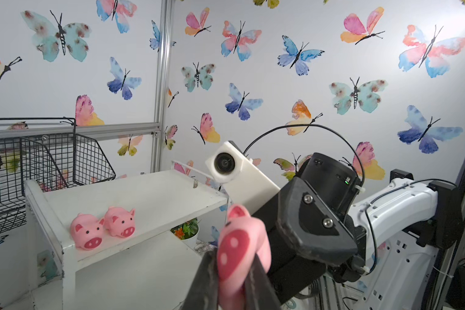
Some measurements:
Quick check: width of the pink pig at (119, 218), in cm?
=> 3.6 centimetres
